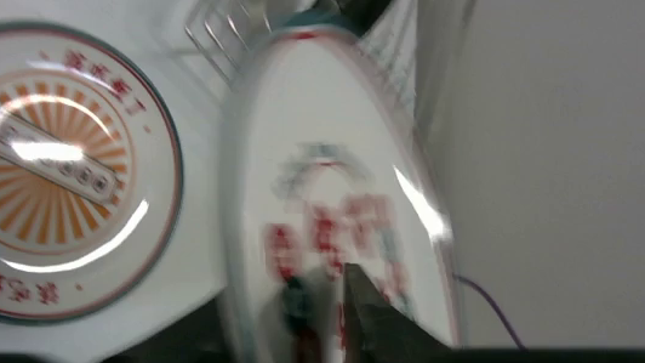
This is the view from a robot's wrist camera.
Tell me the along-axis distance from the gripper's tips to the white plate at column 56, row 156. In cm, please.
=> 12.8 centimetres along the approach axis.
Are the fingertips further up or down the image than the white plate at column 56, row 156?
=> In the image, the fingertips appear further down.
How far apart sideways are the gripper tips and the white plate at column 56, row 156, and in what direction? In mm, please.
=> Probably 153 millimetres left.
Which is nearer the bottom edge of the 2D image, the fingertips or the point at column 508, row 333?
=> The point at column 508, row 333 is nearer the bottom of the 2D image than the fingertips.
